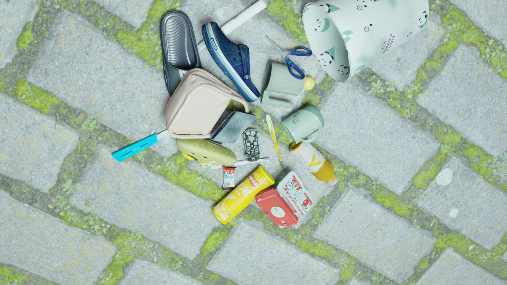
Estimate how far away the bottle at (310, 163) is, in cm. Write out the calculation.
Edge pixels: (293, 142), (337, 181)
Physical size across the view ≈ 18.7 cm
Size in the image = √((337 − 293)² + (181 − 142)²) = 59 px
Focal length ≈ 360 px
Distance from the camera = focal length × physical size ÷ size in the image = 360 × 18.7 ÷ 59 = 114.1 cm
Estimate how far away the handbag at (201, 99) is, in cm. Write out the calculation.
Edge pixels: (165, 108), (248, 108)
Physical size across the view ≈ 23.5 cm
Size in the image = 248 − 165 = 83 px
Distance from the camera = focal length × physical size ÷ size in the image = 360 × 23.5 ÷ 83 = 101.9 cm
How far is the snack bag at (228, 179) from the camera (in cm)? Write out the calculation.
Edge pixels: (229, 166), (228, 189)
Physical size across the view ≈ 7.3 cm
Size in the image = √((229 − 228)² + (189 − 166)²) = 23 px
Distance from the camera = focal length × physical size ÷ size in the image = 360 × 7.3 ÷ 23 = 114.3 cm
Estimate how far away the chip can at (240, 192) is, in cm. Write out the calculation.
Edge pixels: (216, 218), (268, 172)
Physical size across the view ≈ 22.0 cm
Size in the image = √((268 − 216)² + (218 − 172)²) = 69 px
Distance from the camera = focal length × physical size ÷ size in the image = 360 × 22.0 ÷ 69 = 114.8 cm
